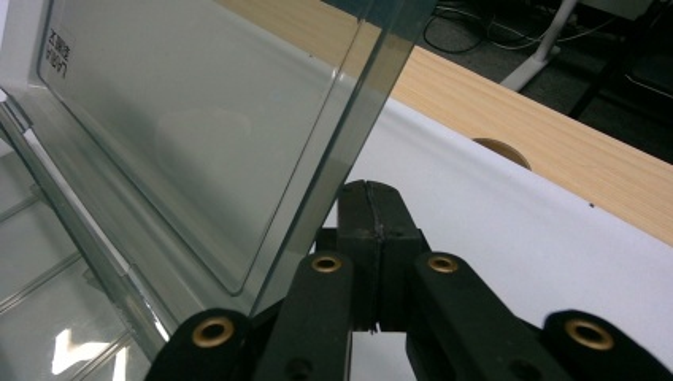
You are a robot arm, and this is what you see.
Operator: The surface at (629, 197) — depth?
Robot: 21.1 centimetres
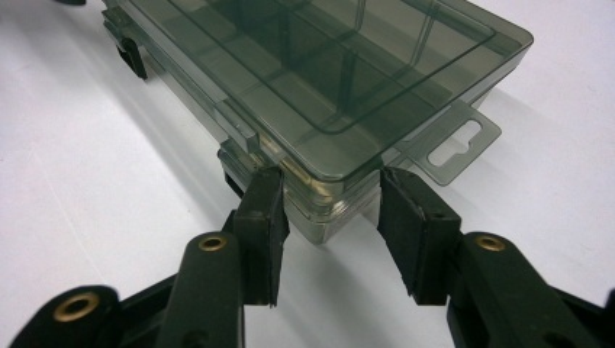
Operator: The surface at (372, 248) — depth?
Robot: 13.5 centimetres
